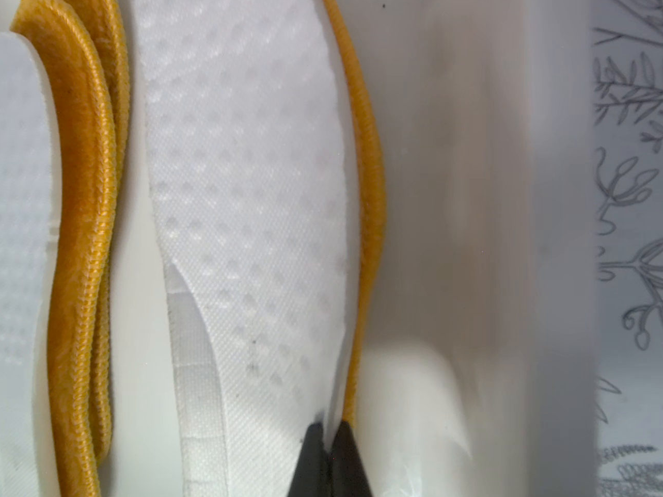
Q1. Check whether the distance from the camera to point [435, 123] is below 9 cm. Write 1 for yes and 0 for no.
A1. 0

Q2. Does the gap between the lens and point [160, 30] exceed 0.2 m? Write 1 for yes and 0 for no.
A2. 0

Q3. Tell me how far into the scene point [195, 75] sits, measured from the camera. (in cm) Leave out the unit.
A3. 10.6

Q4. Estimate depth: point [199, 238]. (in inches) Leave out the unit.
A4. 4.4

